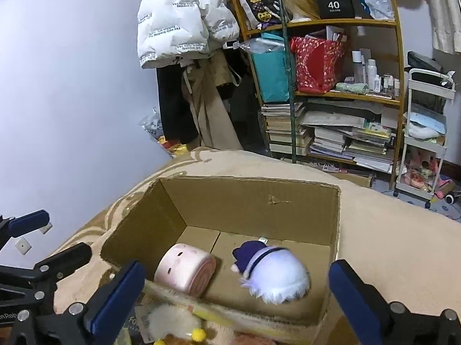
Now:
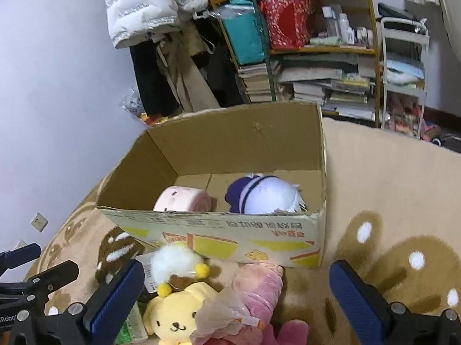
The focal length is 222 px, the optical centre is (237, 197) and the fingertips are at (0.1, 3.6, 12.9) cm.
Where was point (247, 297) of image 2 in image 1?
out of view
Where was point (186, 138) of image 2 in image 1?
[200, 195]
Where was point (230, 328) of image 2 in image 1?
out of view
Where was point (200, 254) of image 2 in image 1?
[198, 316]
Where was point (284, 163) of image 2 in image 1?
[295, 235]
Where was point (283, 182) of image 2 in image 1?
[291, 259]
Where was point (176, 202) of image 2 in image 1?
[180, 265]
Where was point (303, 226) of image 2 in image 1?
[302, 329]
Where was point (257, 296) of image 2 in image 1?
out of view
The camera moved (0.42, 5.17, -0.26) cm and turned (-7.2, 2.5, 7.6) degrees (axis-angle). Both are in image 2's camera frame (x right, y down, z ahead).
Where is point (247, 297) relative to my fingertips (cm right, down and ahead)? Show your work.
Match in image 1: out of view, so can't triangulate
Depth by eye ≈ 17.2 cm
Right of the camera ≈ 0.8 cm
Down from the camera ≈ 8.4 cm
From the fingertips = (right, down, depth) − fingertips = (0.8, 8.4, 17.2) − (0.1, 3.6, 12.9) = (0.7, 4.8, 4.3) cm
Between the fingers? no
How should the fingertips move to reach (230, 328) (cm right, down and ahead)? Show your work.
Match in image 1: out of view, so can't triangulate
Depth by eye ≈ 14.1 cm
Right of the camera ≈ -0.5 cm
Down from the camera ≈ 9.5 cm
From the fingertips = (right, down, depth) − fingertips = (-0.5, 9.5, 14.1) − (0.1, 3.6, 12.9) = (-0.6, 5.9, 1.2) cm
Between the fingers? no
